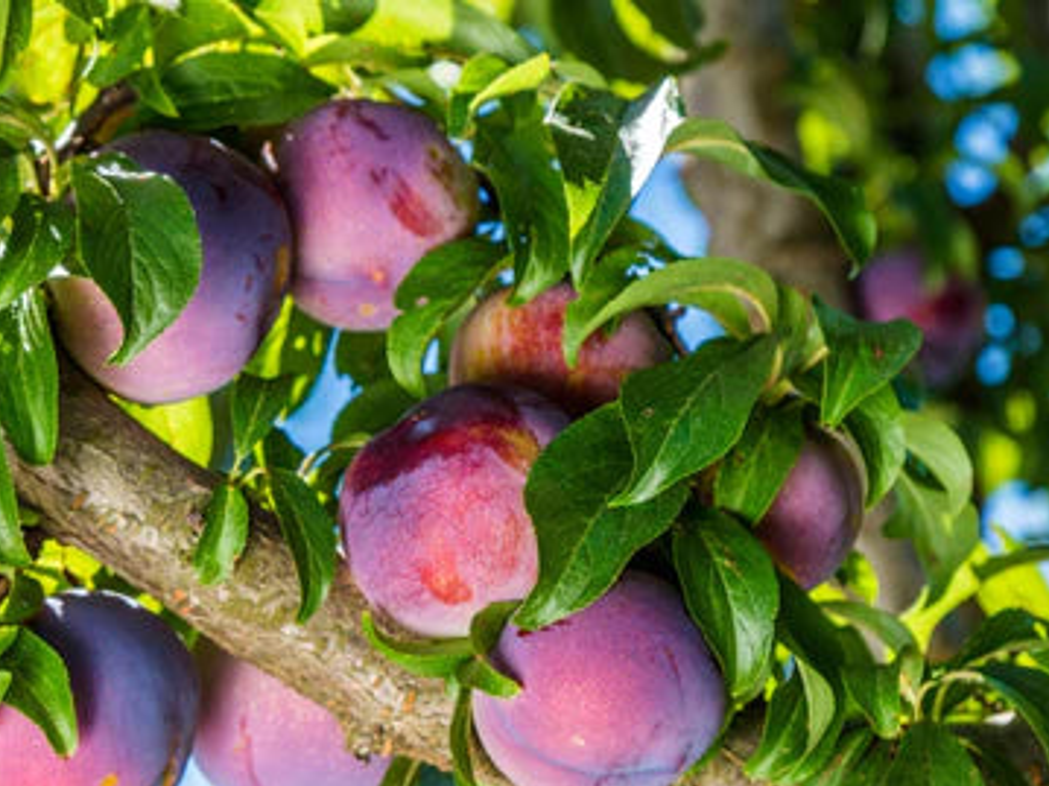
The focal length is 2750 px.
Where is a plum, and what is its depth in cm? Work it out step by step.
Position in the image: (220, 281)
Edge pixels: (135, 398), (249, 162)
Size in the image = sqrt((249 - 135)^2 + (398 - 162)^2) = 262 px
Actual size: about 5.6 cm
Depth = focal length * actual size / size in the image = 2750 * 5.6 / 262 = 58.8 cm
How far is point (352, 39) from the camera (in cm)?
61.6
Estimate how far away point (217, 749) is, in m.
0.63
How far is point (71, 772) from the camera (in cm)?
58.6
